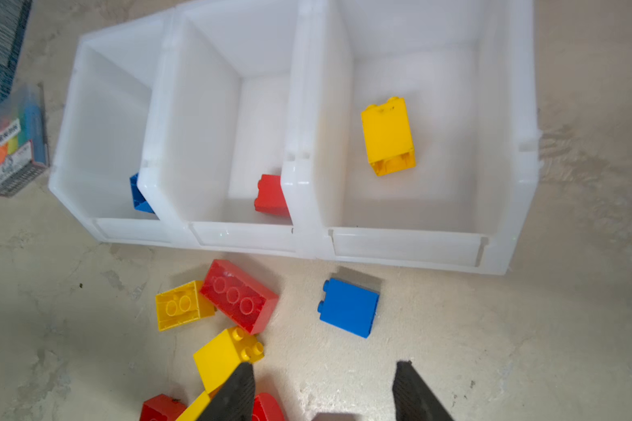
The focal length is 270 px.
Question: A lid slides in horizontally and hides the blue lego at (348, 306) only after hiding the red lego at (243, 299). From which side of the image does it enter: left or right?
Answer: Left

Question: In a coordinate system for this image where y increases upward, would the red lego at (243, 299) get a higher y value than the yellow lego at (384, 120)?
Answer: No

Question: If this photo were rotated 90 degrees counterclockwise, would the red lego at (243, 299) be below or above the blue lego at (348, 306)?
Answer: Below

